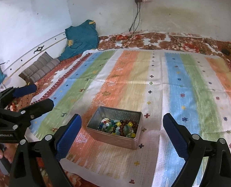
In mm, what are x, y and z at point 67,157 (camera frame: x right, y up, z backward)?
(-148, -196, -260)

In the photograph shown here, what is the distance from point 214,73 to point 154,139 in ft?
1.842

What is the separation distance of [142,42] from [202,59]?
547 mm

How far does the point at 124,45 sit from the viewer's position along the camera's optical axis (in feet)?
2.897

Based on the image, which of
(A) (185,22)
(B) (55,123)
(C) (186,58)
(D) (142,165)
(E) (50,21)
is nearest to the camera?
(D) (142,165)

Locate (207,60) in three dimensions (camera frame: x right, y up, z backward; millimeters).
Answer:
(657, 229, -526)

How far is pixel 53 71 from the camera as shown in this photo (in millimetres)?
779

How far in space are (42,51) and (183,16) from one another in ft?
4.783

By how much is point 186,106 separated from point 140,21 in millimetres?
950

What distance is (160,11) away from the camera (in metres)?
0.722

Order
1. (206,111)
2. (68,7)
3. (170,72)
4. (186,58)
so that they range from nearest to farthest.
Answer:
(206,111), (170,72), (186,58), (68,7)

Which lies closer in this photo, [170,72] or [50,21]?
[170,72]

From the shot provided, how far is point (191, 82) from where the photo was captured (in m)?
0.417

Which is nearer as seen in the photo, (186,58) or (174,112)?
(174,112)

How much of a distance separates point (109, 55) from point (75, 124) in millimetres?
735

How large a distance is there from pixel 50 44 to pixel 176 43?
50.63 inches

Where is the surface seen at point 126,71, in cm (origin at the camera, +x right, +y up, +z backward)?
(6.0, 12.3, -58.0)

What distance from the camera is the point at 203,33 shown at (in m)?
0.656

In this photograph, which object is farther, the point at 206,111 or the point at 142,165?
the point at 206,111

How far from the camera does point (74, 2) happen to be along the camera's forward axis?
91.2cm

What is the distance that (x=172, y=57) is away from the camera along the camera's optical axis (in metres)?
0.620

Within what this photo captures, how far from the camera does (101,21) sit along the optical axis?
1022 mm

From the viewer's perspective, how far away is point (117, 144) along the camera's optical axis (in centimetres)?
28.0
